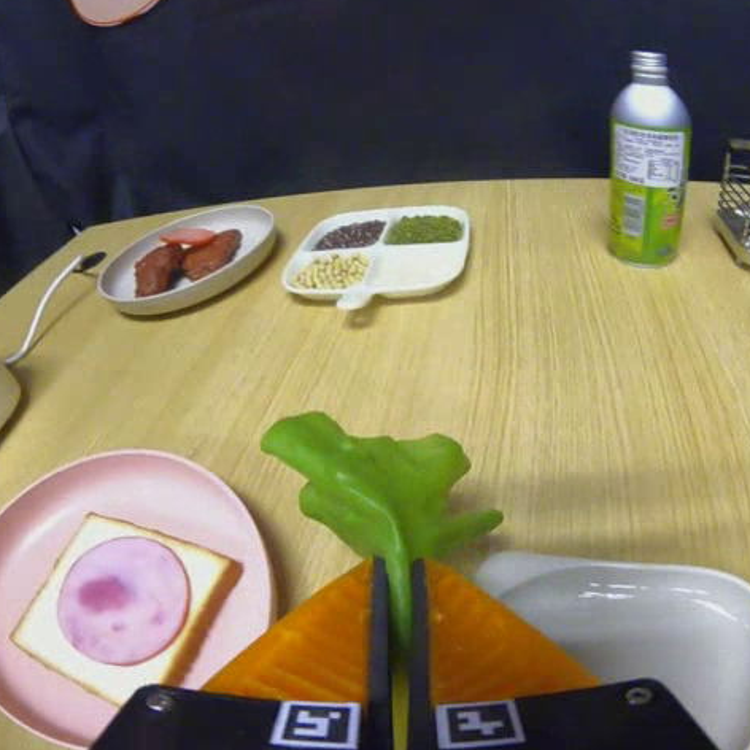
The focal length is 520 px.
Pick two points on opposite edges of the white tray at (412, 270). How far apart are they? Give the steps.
Actual size ~ 16.2 cm
Edges: (285, 269), (467, 246)
Apparent size = sqrt((467 - 285)**2 + (269 - 246)**2) = 183 px
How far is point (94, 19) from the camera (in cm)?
60.4
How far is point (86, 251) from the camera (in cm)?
65.8
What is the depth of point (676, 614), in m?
0.158
